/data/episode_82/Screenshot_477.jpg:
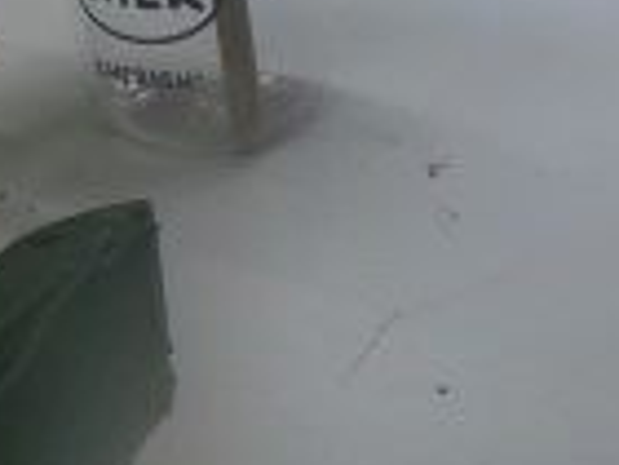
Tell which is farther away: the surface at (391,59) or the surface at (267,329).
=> the surface at (391,59)
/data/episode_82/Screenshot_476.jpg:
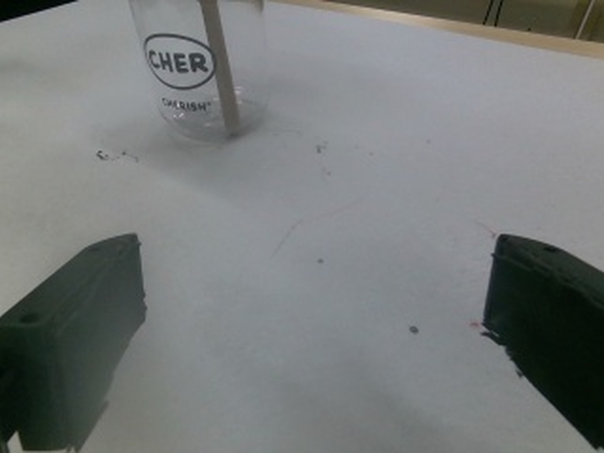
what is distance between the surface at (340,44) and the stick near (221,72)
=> 0.177 m
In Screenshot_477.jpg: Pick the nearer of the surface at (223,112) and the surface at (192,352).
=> the surface at (192,352)
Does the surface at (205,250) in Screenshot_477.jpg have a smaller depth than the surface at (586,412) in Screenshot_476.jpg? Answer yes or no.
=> no
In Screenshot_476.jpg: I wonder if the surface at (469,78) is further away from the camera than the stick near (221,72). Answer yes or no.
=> yes
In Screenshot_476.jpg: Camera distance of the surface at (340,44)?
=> 0.358 m
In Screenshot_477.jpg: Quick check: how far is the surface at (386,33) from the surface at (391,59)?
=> 0.024 m
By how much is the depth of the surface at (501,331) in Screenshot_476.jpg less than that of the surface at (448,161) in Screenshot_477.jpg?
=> 0.178 m
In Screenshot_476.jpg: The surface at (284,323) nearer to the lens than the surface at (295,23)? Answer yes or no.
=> yes
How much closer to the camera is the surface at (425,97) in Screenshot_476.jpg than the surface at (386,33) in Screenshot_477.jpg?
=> 0.069 m
